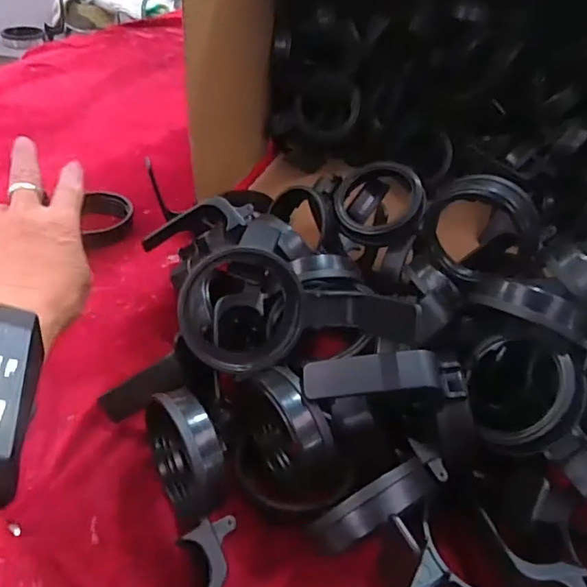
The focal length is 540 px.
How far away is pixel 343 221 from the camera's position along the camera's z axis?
43.4cm

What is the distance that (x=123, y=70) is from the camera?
84.6 cm

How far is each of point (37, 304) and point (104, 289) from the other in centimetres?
14.5

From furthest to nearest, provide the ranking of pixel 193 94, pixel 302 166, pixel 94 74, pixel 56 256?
pixel 94 74 → pixel 302 166 → pixel 193 94 → pixel 56 256

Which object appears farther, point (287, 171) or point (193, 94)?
point (287, 171)

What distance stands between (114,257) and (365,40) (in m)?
0.331

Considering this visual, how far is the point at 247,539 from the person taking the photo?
29.5cm

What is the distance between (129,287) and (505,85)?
15.84 inches

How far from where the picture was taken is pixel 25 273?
313 millimetres

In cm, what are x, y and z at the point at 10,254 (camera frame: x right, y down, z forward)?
(-16.8, -2.3, 31.8)

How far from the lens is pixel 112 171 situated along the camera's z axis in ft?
1.992

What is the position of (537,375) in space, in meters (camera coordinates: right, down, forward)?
(0.154, 0.052, 0.337)

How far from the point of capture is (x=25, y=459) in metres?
0.328

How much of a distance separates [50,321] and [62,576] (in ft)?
0.443

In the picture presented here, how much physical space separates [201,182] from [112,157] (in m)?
0.183

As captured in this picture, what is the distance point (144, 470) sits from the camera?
32.3 cm

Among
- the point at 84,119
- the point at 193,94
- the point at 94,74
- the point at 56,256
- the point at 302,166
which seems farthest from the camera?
the point at 94,74

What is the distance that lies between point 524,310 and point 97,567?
10.72 inches

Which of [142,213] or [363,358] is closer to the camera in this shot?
[363,358]

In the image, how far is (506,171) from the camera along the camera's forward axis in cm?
52.8

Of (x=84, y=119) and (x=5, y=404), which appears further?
(x=84, y=119)

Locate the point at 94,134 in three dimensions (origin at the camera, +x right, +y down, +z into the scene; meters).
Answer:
(-0.253, -0.202, 0.681)

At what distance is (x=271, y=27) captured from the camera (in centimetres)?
55.7
